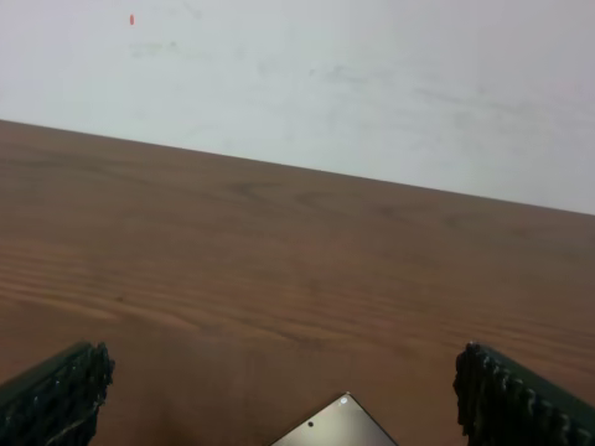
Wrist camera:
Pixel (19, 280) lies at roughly 31.7 centimeters from the camera.
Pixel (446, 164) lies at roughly 62.8 centimeters from the camera.
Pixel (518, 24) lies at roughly 53.1 centimeters from the camera.
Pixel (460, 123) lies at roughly 59.5 centimeters from the camera.
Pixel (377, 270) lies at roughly 42.7 centimeters from the camera.
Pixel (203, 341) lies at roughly 30.3 centimeters from the camera.
